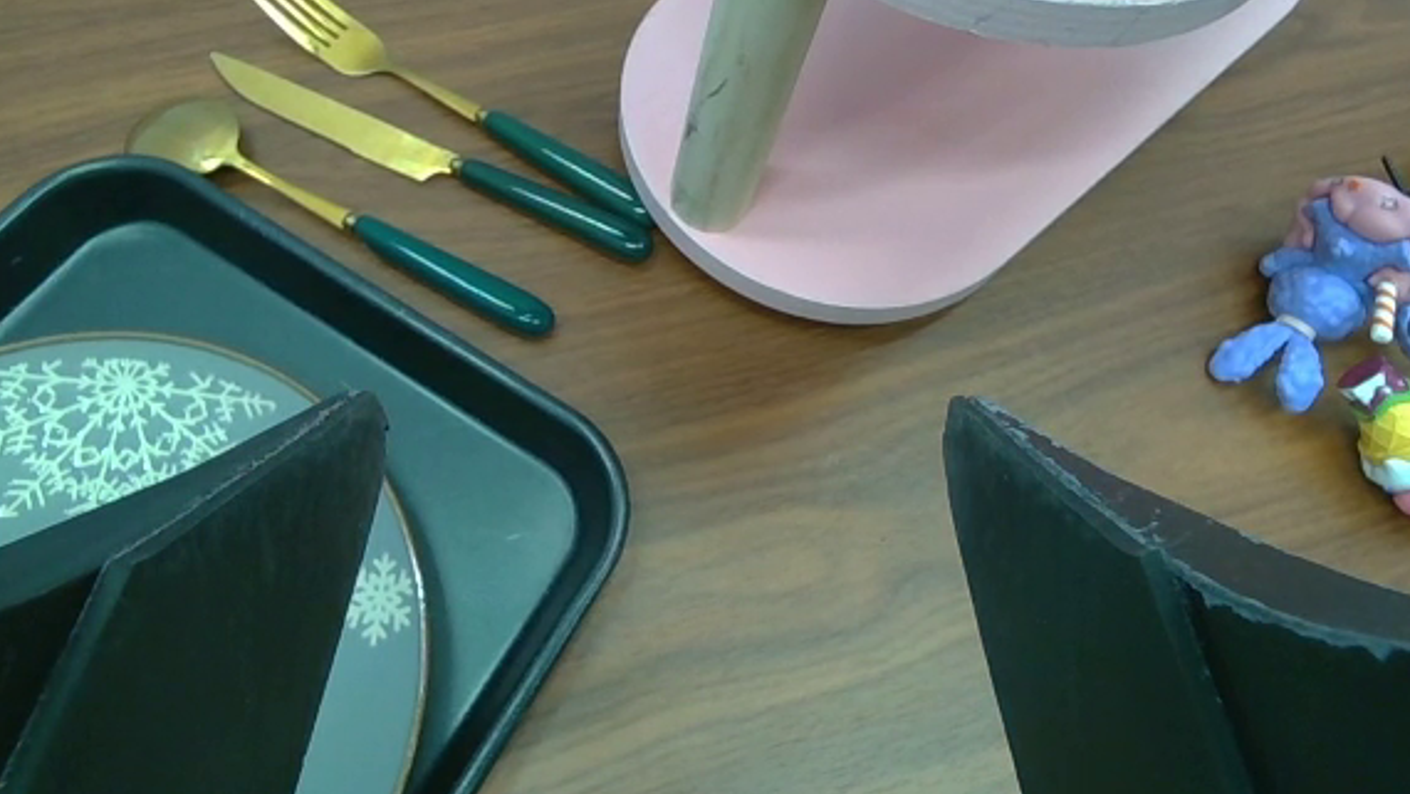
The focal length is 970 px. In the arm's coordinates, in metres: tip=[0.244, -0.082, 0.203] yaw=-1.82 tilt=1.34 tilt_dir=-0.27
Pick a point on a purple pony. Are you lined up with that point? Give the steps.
Purple pony: at (1332, 285)
Going straight down, the gripper lands at: (613, 609)
Offset right in the picture: about 0.278 m
Offset up in the picture: about 0.121 m
Picture right, in the arm's axes = (cos(yaw), sin(yaw)) = (cos(-1.82), sin(-1.82)) = (-0.247, -0.969)
Picture up, in the arm's axes = (-sin(yaw), cos(yaw)) = (0.969, -0.247)
Move = offset right * picture right + offset up * picture up = 0.278 * (-0.247, -0.969) + 0.121 * (0.969, -0.247) = (0.049, -0.299) m
New position = tip + move = (0.244, -0.082) + (0.049, -0.299) = (0.293, -0.381) m
Length of the move = sqrt(0.049^2 + (-0.299)^2) = 0.303 m
Lined up (within 0.02 m)? 0.303 >= 0.02, so no
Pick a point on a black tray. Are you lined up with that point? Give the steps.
Black tray: at (555, 473)
Going straight down, the gripper lands at: (613, 609)
Offset right in the picture: about -0.022 m
Offset up in the picture: about 0.043 m
Picture right, in the arm's axes = (cos(yaw), sin(yaw)) = (cos(-1.82), sin(-1.82)) = (-0.247, -0.969)
Picture up, in the arm's axes = (-sin(yaw), cos(yaw)) = (0.969, -0.247)
Move = offset right * picture right + offset up * picture up = -0.022 * (-0.247, -0.969) + 0.043 * (0.969, -0.247) = (0.047, 0.011) m
New position = tip + move = (0.244, -0.082) + (0.047, 0.011) = (0.291, -0.071) m
Length of the move = sqrt(0.047^2 + 0.011^2) = 0.048 m
Lined up (within 0.02 m)? 0.048 >= 0.02, so no
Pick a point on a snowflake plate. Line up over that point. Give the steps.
Snowflake plate: at (134, 424)
Going straight down, the gripper lands at: (613, 609)
Offset right in the picture: about -0.157 m
Offset up in the picture: about 0.050 m
Picture right, in the arm's axes = (cos(yaw), sin(yaw)) = (cos(-1.82), sin(-1.82)) = (-0.247, -0.969)
Picture up, in the arm's axes = (-sin(yaw), cos(yaw)) = (0.969, -0.247)
Move = offset right * picture right + offset up * picture up = -0.157 * (-0.247, -0.969) + 0.050 * (0.969, -0.247) = (0.087, 0.140) m
New position = tip + move = (0.244, -0.082) + (0.087, 0.140) = (0.331, 0.058) m
Length of the move = sqrt(0.087^2 + 0.140^2) = 0.165 m
Lined up before the move (within 0.02 m)? 0.165 >= 0.02, so no
